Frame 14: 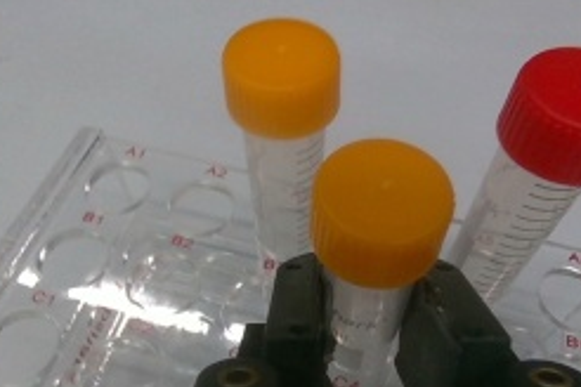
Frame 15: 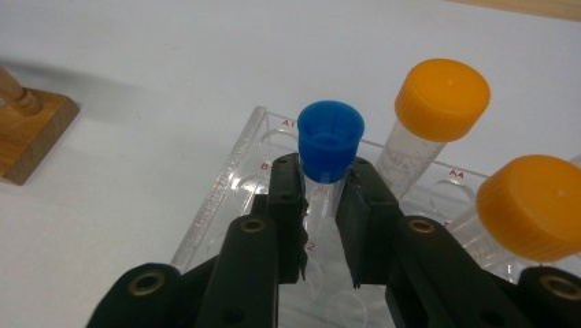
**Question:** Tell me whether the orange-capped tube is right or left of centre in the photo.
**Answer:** right

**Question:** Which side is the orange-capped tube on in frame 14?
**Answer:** right

